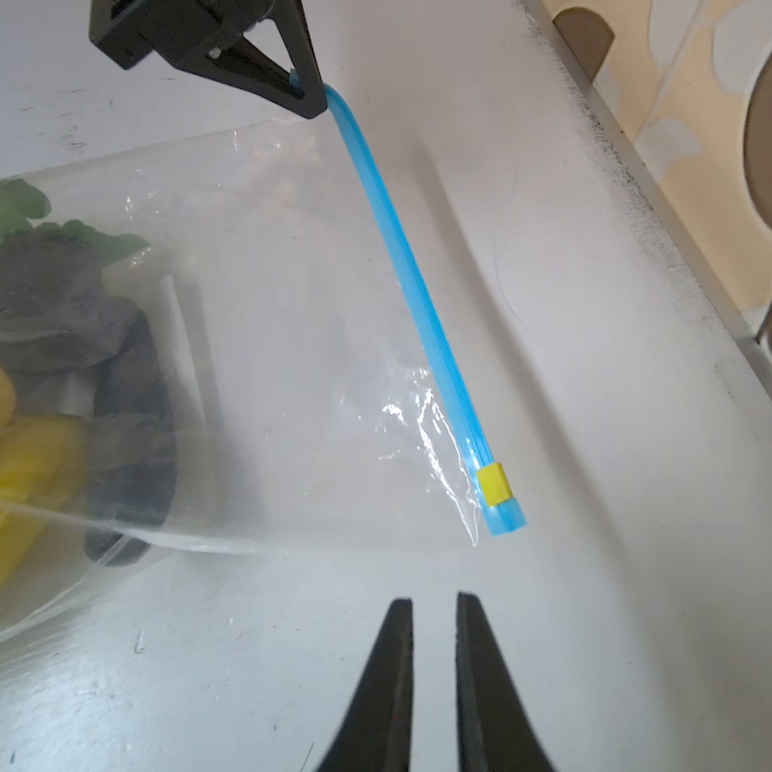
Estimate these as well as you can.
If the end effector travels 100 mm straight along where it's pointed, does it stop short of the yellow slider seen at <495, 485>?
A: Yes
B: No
B: No
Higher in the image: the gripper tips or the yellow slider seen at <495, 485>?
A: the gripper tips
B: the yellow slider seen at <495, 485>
B: the yellow slider seen at <495, 485>
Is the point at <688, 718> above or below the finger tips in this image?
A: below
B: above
A: below
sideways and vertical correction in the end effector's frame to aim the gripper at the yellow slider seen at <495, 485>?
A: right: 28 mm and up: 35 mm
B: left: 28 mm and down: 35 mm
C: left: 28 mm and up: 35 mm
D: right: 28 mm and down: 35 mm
D: right: 28 mm and down: 35 mm
